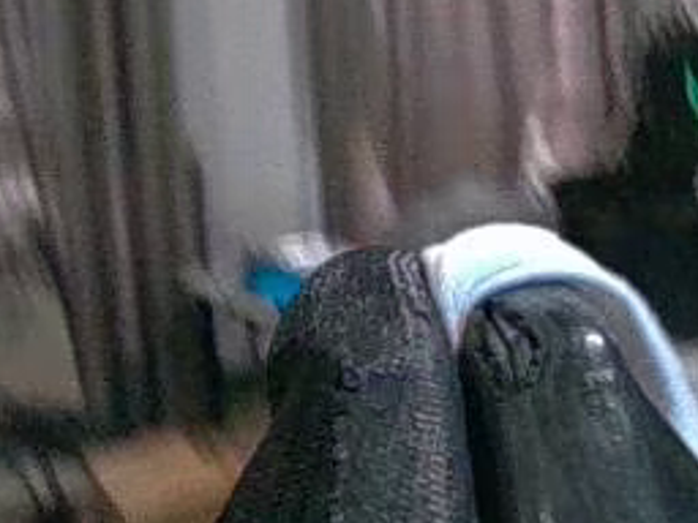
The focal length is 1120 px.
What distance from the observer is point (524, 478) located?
0.07m

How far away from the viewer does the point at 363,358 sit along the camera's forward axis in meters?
0.08

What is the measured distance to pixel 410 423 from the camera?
0.233ft

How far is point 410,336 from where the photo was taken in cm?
8.0

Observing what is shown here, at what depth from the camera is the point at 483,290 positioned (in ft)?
0.29

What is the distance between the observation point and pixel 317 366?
0.250 ft

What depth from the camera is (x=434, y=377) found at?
7.6 centimetres
